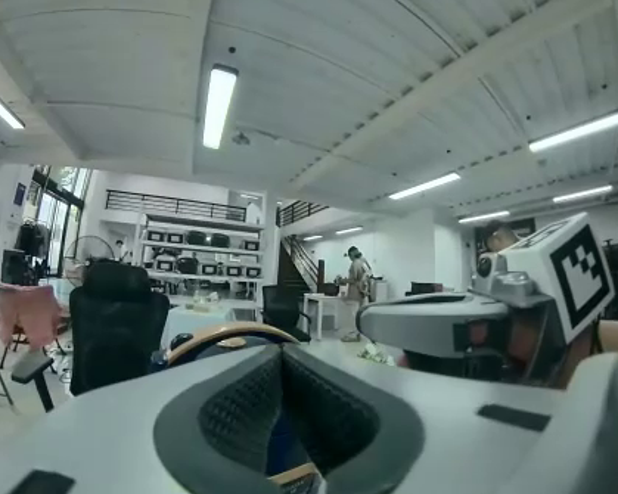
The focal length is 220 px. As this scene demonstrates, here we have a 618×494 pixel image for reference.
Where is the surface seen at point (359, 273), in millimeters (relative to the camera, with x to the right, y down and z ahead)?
(859, 453, 3781)

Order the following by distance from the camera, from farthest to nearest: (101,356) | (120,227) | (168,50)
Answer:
(120,227) > (168,50) > (101,356)

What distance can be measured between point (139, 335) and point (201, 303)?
1572mm

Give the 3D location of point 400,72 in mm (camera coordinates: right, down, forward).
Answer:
(860, -1543, 1640)

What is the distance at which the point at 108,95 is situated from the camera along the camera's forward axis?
1454mm

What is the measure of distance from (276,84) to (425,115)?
1651 millimetres

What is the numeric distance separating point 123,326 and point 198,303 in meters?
1.580

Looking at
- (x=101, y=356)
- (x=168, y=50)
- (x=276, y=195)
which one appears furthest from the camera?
(x=276, y=195)

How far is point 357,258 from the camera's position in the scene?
3.810 metres

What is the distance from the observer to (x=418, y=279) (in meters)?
4.681

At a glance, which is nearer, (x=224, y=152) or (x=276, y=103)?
(x=276, y=103)

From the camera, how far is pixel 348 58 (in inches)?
59.90

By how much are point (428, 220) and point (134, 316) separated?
520.0 cm

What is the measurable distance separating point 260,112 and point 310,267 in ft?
14.184

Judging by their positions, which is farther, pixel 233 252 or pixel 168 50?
pixel 233 252

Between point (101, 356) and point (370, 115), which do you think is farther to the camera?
point (370, 115)

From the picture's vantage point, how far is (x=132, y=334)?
2.856 ft

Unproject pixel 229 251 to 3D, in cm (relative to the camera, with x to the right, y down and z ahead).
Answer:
(-118.0, 6.9, 316.1)

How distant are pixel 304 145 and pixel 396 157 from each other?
137.8 centimetres

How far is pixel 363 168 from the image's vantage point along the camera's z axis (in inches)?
138.60

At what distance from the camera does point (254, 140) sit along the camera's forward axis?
8.998ft

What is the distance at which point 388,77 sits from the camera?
1.708 m

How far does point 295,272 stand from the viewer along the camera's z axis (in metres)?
6.097
